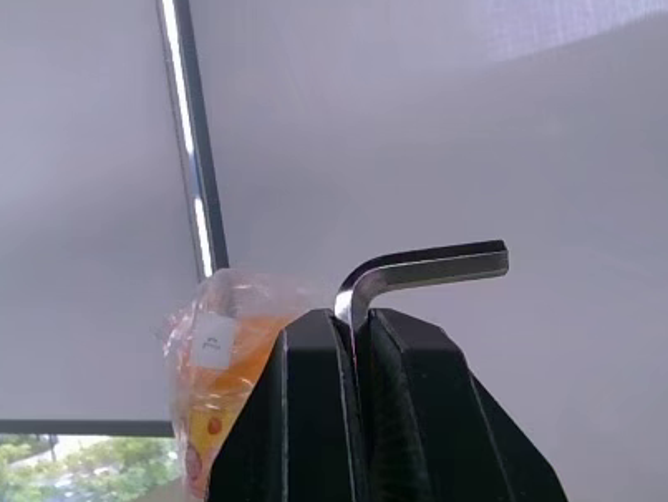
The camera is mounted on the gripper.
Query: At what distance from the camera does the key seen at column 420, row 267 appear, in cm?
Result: 10.3cm, roughly.
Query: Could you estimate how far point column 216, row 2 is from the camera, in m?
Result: 0.781m.
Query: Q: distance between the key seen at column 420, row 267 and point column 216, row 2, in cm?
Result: roughly 75.5cm
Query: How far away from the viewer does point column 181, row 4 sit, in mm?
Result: 794mm, roughly.
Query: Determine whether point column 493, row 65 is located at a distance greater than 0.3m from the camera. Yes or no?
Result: Yes.
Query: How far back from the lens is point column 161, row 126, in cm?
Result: That's 82.7cm.
